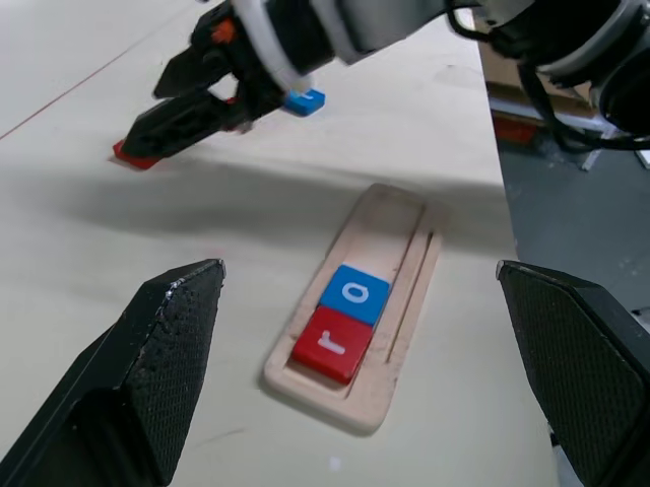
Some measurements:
The surface at (376, 255) to the surface at (213, 17), how far?

16.1 centimetres.

How far apart, point to point, are the surface at (447, 364) and the surface at (474, 217)?

12.3 centimetres.

Estimate depth: the surface at (213, 17).

21.3 centimetres.

What is the true 3D distance from the surface at (272, 428) to the surface at (376, 42)?

19.9 centimetres.

